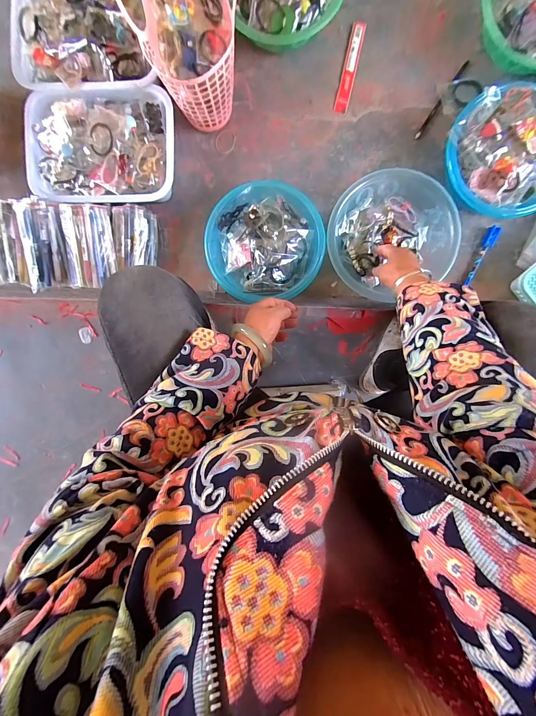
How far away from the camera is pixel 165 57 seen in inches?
19.95

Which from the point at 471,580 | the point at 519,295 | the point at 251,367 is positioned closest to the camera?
the point at 471,580

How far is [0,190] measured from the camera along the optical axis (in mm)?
648

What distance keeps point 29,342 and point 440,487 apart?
106.9 cm

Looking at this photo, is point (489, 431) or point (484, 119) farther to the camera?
point (484, 119)

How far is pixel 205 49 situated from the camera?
1.639 feet

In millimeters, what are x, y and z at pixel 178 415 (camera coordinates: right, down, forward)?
(-101, 65, 335)

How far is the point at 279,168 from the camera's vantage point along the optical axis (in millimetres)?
633

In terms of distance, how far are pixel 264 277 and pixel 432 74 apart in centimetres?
54.5

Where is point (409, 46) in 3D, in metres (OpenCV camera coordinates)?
(0.290, -0.639, 0.613)

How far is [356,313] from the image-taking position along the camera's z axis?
2.696ft

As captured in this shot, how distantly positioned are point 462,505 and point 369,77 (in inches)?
31.73

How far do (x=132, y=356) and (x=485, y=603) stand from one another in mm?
382

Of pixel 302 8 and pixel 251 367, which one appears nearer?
pixel 251 367

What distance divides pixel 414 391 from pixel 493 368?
9.4 centimetres

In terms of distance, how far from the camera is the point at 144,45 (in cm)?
49.0

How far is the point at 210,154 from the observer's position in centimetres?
63.1

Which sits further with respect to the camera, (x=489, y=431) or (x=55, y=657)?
(x=489, y=431)

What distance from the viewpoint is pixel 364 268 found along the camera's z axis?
0.61m

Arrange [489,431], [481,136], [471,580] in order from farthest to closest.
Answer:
[481,136] → [489,431] → [471,580]

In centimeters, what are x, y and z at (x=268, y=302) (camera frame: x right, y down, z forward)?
(0.1, -8.8, 47.3)

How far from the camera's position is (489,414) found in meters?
0.26

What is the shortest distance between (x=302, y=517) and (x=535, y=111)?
789mm
